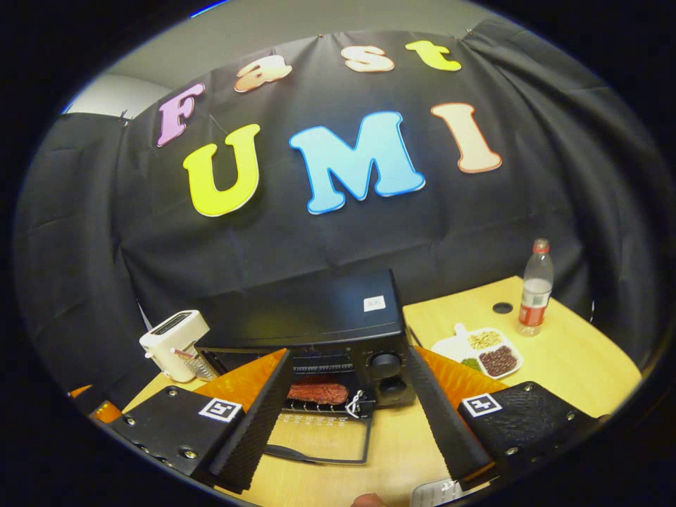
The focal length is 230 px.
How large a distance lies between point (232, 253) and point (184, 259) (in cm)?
22.9

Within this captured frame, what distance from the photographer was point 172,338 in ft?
1.367

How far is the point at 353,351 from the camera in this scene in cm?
23.4

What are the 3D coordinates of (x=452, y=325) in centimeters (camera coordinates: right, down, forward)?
(25.8, 18.5, 44.0)

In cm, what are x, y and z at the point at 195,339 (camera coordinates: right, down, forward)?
(-38.6, 25.9, 47.7)

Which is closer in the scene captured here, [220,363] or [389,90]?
[220,363]

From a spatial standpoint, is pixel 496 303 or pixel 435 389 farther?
pixel 496 303

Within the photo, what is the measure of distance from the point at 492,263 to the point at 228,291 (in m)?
0.904

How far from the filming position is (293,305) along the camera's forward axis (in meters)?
0.364

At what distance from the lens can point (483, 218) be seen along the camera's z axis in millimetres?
590

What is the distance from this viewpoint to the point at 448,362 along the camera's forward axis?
10.7 cm

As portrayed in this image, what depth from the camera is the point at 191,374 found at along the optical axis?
416mm

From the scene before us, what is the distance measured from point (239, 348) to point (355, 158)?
0.617m

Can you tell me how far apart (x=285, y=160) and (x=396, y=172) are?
1.135 ft

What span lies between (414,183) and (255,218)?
506 millimetres

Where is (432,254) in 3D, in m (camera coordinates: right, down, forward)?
(0.280, 0.003, 0.627)

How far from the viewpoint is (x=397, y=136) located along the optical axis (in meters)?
0.595

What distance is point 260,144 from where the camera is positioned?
0.646 m

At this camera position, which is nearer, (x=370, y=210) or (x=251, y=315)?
(x=251, y=315)

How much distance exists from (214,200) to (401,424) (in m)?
0.833

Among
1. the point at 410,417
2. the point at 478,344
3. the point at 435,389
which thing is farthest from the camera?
the point at 478,344

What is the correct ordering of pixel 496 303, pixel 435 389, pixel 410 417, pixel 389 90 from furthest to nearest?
pixel 389 90 > pixel 496 303 > pixel 410 417 > pixel 435 389

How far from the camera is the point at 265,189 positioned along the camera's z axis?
668mm
